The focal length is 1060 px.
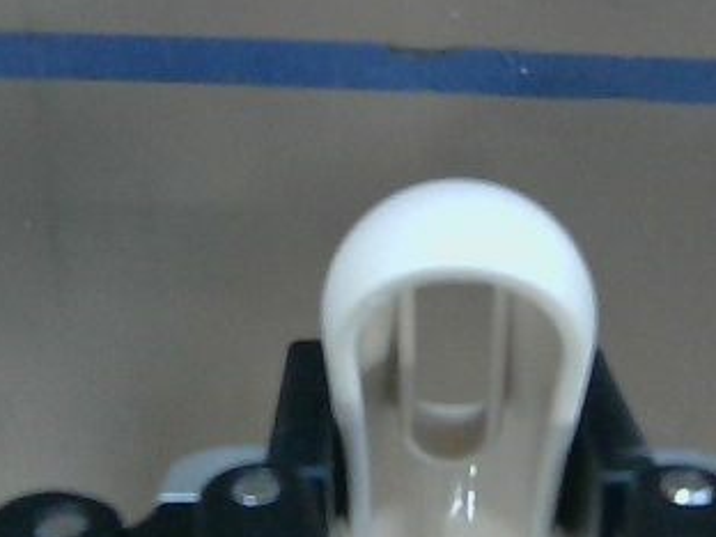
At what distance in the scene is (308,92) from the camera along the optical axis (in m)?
0.222

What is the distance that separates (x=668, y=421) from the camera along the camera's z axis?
250mm

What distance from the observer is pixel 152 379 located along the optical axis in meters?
0.249

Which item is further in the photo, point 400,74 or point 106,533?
point 400,74

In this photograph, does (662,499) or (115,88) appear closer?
(662,499)

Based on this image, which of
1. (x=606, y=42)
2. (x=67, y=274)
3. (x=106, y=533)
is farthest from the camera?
(x=67, y=274)

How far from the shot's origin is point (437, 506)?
0.163 metres

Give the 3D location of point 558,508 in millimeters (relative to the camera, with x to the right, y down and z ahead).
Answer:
(27, 32, 147)

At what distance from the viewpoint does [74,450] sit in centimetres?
25.7

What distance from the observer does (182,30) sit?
0.217 m

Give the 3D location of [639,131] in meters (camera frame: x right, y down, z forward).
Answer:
(0.060, -0.029, 0.223)

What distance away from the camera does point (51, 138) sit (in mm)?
227

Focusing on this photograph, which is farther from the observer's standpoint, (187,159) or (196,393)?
(196,393)

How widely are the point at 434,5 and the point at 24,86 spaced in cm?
8.8

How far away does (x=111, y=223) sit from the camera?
23.4 cm

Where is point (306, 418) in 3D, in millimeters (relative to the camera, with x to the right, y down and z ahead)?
(-6, 18, 132)

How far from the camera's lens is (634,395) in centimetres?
24.8

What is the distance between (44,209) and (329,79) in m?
0.070

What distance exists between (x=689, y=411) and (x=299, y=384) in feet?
0.454

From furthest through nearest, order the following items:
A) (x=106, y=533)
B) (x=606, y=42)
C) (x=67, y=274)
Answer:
(x=67, y=274)
(x=606, y=42)
(x=106, y=533)

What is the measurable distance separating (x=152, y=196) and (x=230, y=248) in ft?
0.068

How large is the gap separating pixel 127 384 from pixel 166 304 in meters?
0.023

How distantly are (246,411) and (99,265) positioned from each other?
0.048 m
